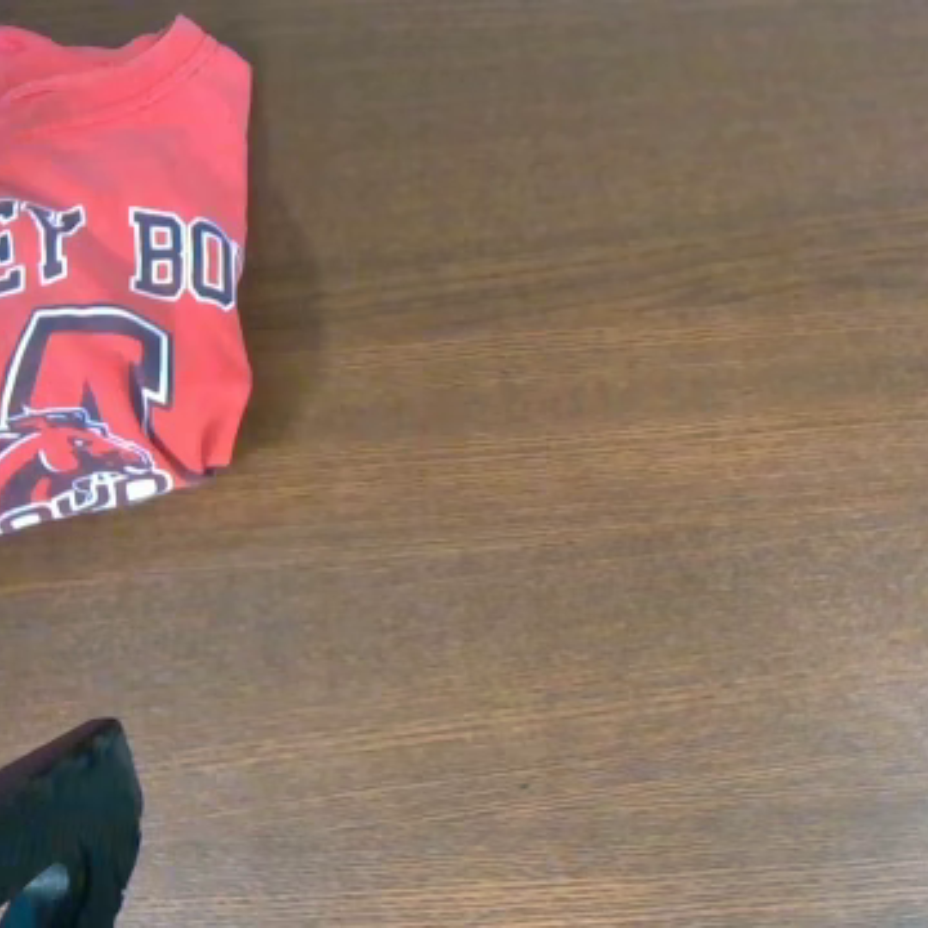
- What is the distance that the fingertips are from the T-shirt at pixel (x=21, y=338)?
(A) 45.2 centimetres (B) 18.0 centimetres (C) 28.6 centimetres
- (C)
